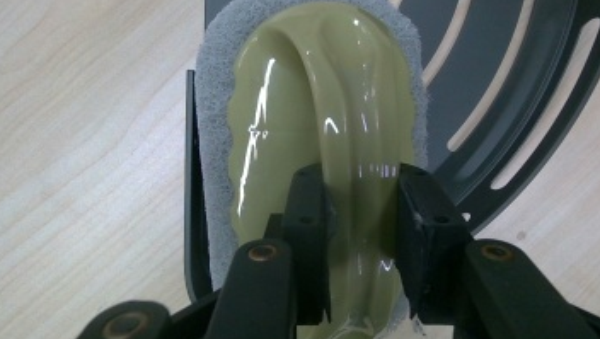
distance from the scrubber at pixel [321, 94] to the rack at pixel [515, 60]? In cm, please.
18.9 cm
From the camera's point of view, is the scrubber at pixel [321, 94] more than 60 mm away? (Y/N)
Y
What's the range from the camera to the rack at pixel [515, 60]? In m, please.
0.220 m
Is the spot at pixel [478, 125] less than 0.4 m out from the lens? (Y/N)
Y
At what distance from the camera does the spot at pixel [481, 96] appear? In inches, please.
8.7 in
